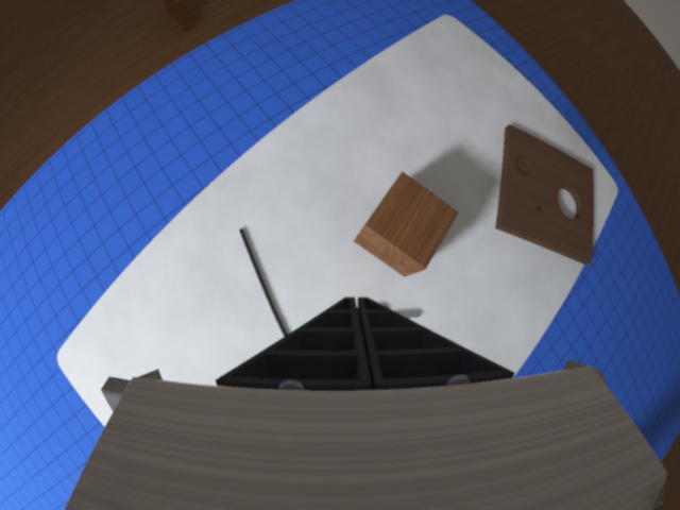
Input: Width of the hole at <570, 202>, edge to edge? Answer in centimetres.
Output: 4.4
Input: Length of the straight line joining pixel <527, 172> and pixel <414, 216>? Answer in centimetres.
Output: 19.3
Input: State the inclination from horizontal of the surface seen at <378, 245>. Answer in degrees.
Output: 90
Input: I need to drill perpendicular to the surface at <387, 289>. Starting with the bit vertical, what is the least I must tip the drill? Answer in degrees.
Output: 0
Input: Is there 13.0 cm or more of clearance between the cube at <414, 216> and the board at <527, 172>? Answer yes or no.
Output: No
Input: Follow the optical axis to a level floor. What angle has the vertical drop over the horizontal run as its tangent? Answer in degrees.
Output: 79
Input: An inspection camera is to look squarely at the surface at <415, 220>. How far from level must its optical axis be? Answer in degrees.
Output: 90
